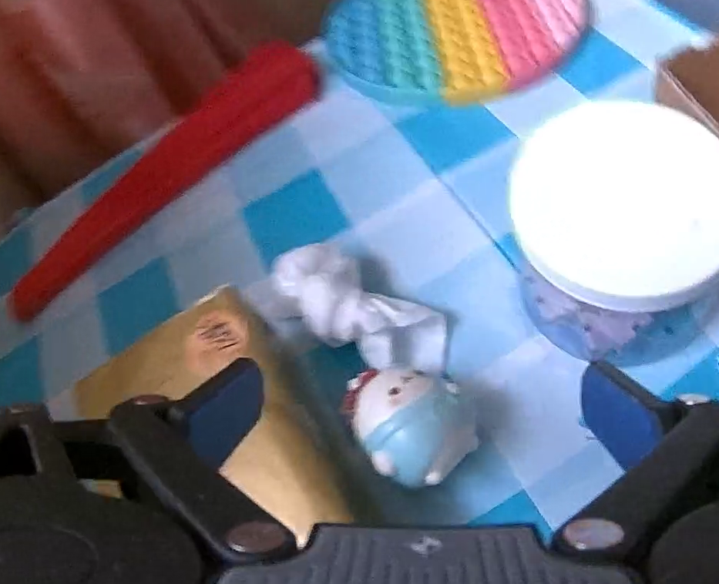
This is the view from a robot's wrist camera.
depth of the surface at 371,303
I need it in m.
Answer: Looks like 0.265 m.
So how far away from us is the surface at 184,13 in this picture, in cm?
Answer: Maybe 54.6 cm.
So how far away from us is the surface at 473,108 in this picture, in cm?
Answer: That's 34.9 cm.
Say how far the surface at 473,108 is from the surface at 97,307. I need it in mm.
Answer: I'd say 278 mm.
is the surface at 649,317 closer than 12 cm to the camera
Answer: no
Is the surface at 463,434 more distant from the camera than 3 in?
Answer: yes
